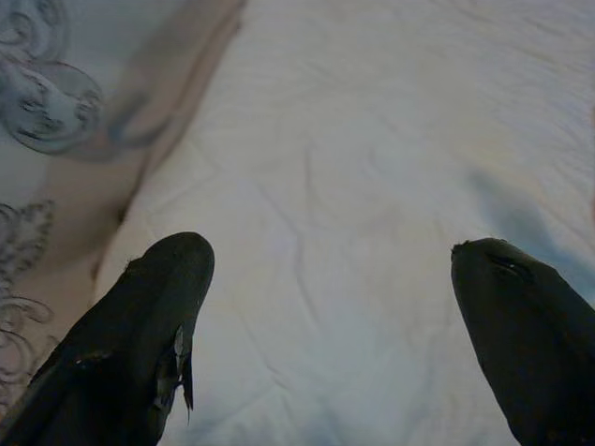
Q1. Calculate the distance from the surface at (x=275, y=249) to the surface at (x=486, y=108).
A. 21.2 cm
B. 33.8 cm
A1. B

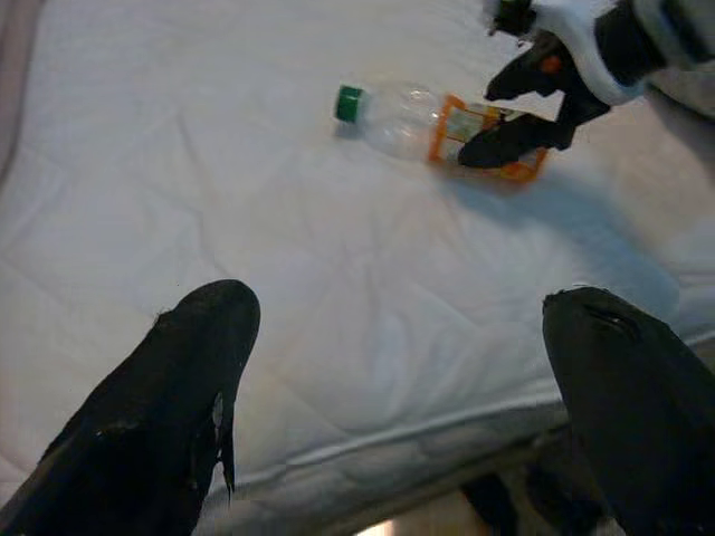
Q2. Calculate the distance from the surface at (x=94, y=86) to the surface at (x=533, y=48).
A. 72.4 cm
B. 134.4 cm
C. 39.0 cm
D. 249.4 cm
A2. C

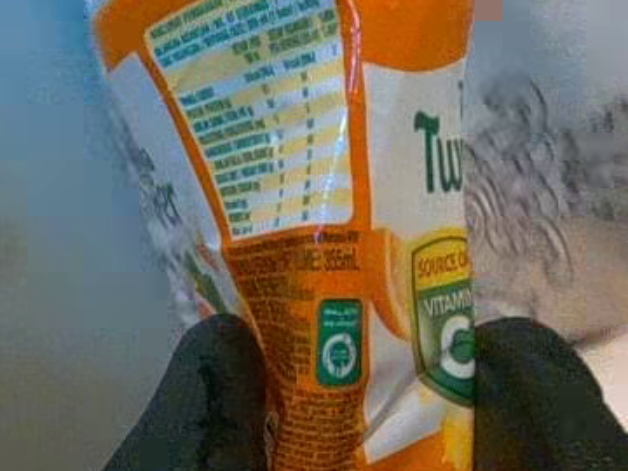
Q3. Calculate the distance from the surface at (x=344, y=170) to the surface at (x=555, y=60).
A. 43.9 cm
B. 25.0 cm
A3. B

